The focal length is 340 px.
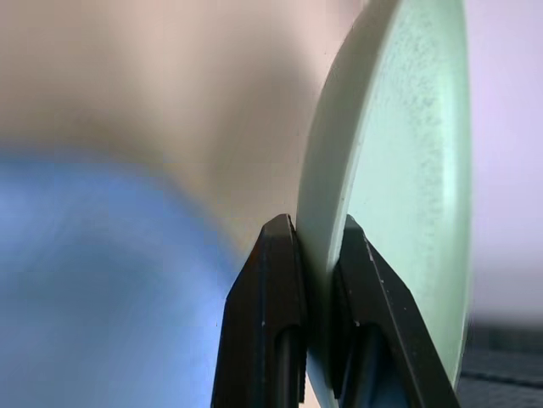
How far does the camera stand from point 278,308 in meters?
0.060

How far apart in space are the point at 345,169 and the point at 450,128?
0.541 feet

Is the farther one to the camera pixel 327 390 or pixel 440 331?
pixel 440 331

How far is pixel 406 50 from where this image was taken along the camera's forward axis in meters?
0.144

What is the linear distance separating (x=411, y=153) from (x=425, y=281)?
3.12 inches

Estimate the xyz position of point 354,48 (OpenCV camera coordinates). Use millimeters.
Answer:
(20, -35, 75)

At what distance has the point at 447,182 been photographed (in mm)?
209

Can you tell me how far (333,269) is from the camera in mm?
68

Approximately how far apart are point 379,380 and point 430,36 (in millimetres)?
151

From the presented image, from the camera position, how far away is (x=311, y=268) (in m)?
0.071

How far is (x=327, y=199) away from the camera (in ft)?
0.223

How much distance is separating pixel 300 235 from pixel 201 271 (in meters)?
0.106

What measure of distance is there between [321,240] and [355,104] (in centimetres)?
2.8

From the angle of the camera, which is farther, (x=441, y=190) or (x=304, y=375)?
(x=441, y=190)

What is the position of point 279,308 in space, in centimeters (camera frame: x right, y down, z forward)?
(0.2, 1.9, 6.0)

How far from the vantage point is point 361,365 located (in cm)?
6.1

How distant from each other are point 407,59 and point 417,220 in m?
0.086

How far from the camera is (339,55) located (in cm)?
8.1

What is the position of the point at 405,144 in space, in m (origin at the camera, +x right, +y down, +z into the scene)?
(0.068, -0.029, 0.164)

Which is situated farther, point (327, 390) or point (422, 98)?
point (422, 98)

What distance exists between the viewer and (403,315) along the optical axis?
0.062 meters
